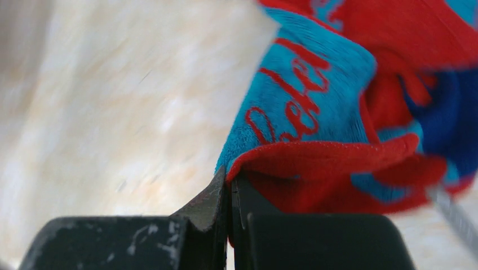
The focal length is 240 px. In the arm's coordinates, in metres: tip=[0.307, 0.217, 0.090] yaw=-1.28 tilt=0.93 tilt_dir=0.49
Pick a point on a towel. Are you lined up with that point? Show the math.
Towel: pixel (354, 133)
Where the gripper would land if lowered vertically: (255, 161)
Offset right in the picture ≈ 0.075 m
Offset up in the picture ≈ 0.024 m
Picture right, in the arm's axes = (cos(yaw), sin(yaw)) = (cos(-1.28), sin(-1.28)) = (0.287, -0.958)
Picture up, in the arm's axes = (-sin(yaw), cos(yaw)) = (0.958, 0.287)
Move = offset right * picture right + offset up * picture up = 0.075 * (0.287, -0.958) + 0.024 * (0.958, 0.287) = (0.045, -0.065) m
New position = tip + move = (0.307, 0.217) + (0.045, -0.065) = (0.352, 0.152) m
Distance to move = sqrt(0.045^2 + (-0.065)^2) = 0.079 m
Lined up (within 0.02 m)? 0.079 >= 0.02, so no
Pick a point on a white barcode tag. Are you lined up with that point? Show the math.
White barcode tag: pixel (455, 216)
Where the gripper would land if lowered vertically: (255, 161)
Offset right in the picture ≈ 0.155 m
Offset up in the picture ≈ -0.039 m
Picture right, in the arm's axes = (cos(yaw), sin(yaw)) = (cos(-1.28), sin(-1.28)) = (0.287, -0.958)
Picture up, in the arm's axes = (-sin(yaw), cos(yaw)) = (0.958, 0.287)
Move = offset right * picture right + offset up * picture up = 0.155 * (0.287, -0.958) + (-0.039) * (0.958, 0.287) = (0.007, -0.160) m
New position = tip + move = (0.307, 0.217) + (0.007, -0.160) = (0.314, 0.057) m
Distance to move = sqrt(0.007^2 + (-0.160)^2) = 0.160 m
Lined up (within 0.02 m)? 0.160 >= 0.02, so no
